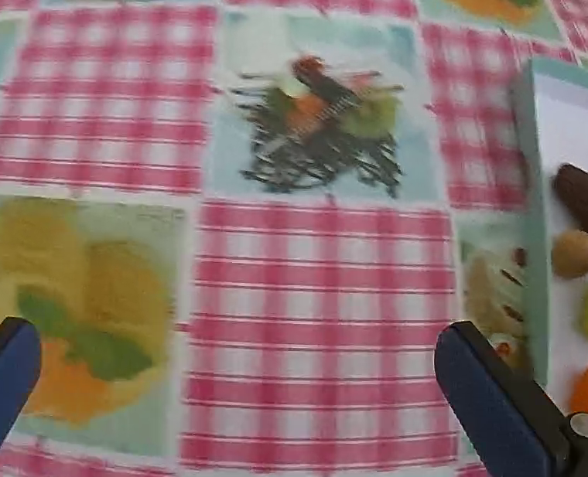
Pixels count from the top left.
Where along the depth axis is pixel (285, 25), counting from the camera? (in centimetres) Digits only.
25.4
For this photo, is pixel (146, 192) or pixel (309, 455) closer to the camera?
pixel (309, 455)
Need to know the nearer one: pixel (453, 456) or pixel (498, 252).
pixel (453, 456)
how far away is the white tray @ (538, 179) from the camera in this shot
(in centimetres) Digits only.
21.3
Work out whether pixel (96, 339) or pixel (249, 147) is the more distant one.
pixel (249, 147)
